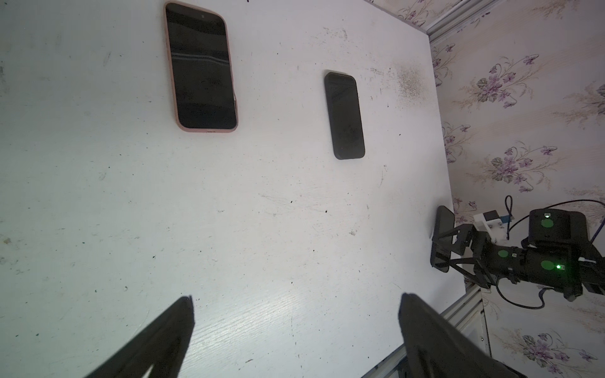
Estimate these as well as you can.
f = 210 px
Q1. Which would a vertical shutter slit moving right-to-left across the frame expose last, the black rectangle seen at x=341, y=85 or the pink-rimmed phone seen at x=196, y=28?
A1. The pink-rimmed phone

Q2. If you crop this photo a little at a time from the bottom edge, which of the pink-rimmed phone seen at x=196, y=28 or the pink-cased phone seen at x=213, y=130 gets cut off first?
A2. The pink-cased phone

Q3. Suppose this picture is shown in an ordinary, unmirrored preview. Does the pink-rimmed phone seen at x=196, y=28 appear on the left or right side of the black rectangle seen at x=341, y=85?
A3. Left

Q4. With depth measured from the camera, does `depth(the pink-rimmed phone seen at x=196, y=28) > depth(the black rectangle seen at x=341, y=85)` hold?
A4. No

